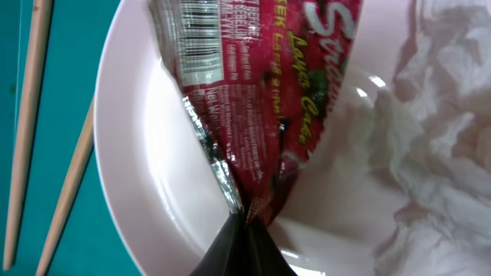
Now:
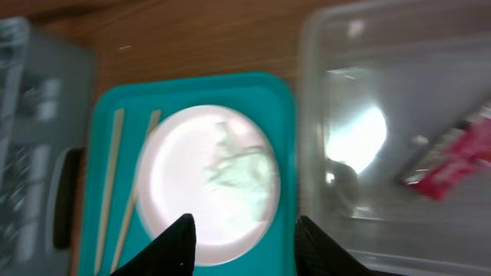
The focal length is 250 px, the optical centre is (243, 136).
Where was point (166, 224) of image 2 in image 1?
[168, 217]
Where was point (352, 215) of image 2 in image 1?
out of view
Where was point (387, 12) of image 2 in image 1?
out of view
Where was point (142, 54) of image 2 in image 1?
out of view
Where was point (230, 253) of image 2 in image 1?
out of view
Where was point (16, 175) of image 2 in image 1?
out of view
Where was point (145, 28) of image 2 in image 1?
out of view
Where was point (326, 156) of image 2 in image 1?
out of view
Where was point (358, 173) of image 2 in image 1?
out of view
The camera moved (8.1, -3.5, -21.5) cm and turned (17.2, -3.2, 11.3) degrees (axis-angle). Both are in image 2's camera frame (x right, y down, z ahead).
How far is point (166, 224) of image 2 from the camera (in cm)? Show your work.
Match in image 1: (168, 217)
Lens distortion: small
With the camera's turn undone = (168, 217) rotated by (-17.2, 3.2, -11.3) degrees = (200, 324)
Disparity in y = 324 - 224 = 100 px
Pixels from centre = 324 - 136 = 188 px
Depth = (focal length · move down - pixels from centre · move ahead) / disparity = (250 · (-3.5) - 188 · (-21.5)) / 100 = (-875 - (-4042)) / 100 = 3167 / 100 = 31.7 cm
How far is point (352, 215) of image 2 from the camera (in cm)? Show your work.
Match in image 1: out of view, so can't triangulate
Depth ≈ 25.0 cm
